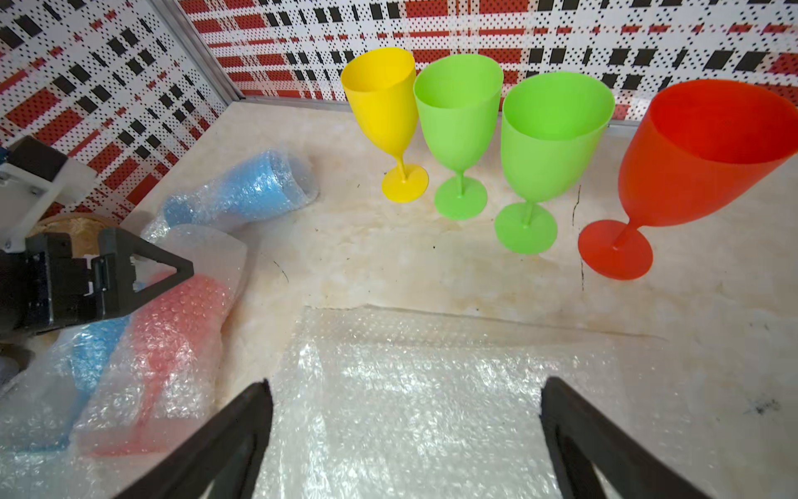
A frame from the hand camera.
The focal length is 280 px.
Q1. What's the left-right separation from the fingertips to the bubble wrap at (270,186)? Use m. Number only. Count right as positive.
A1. -0.188

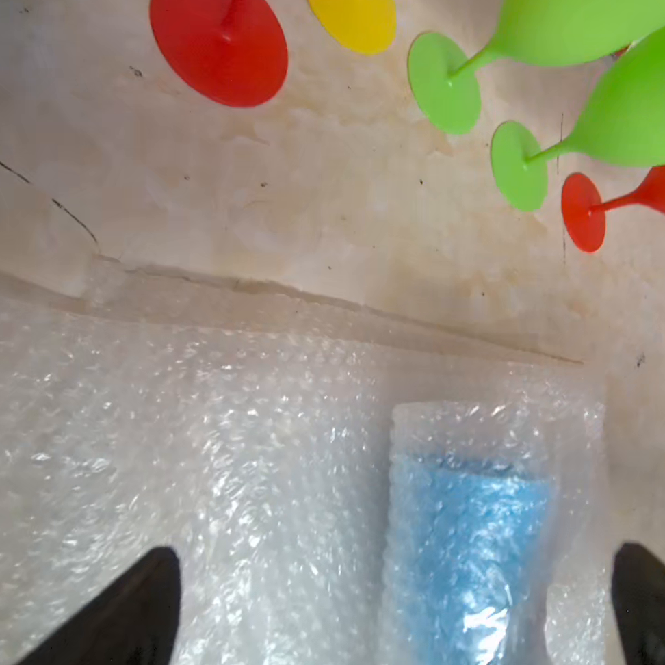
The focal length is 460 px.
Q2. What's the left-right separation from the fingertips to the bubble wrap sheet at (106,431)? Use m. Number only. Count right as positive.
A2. -0.129

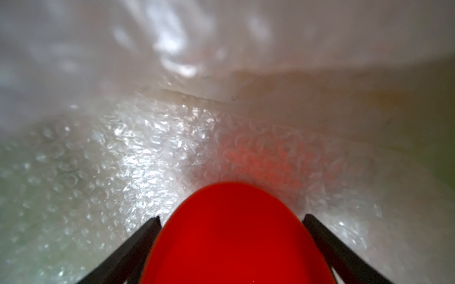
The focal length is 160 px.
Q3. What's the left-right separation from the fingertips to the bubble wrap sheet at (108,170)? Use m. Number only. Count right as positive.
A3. -0.087

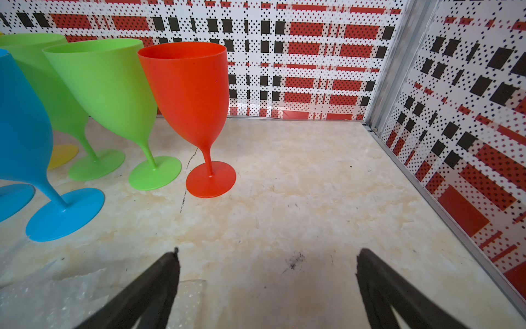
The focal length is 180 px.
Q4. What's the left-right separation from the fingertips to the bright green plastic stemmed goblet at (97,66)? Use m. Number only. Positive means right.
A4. -0.158

